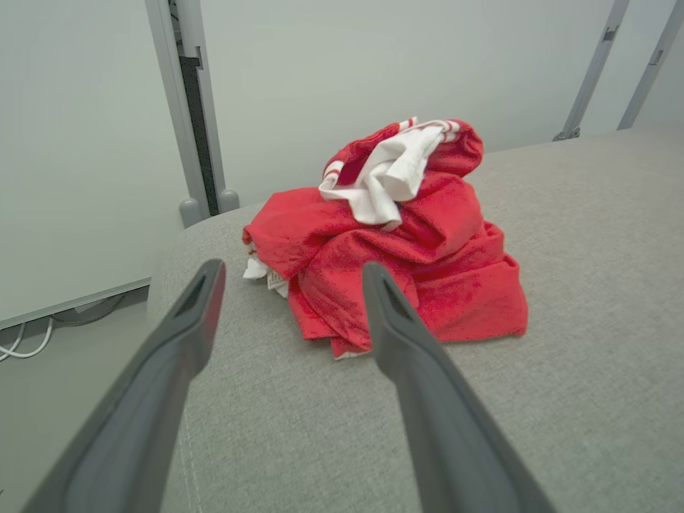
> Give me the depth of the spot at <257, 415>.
~0.220 metres
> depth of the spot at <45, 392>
~0.560 metres
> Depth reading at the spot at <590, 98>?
~1.115 metres
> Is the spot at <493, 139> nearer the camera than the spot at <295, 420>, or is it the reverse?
the spot at <295, 420>
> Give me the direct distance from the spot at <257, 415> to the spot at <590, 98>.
~1.334 metres
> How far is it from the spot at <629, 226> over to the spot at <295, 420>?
~0.402 metres
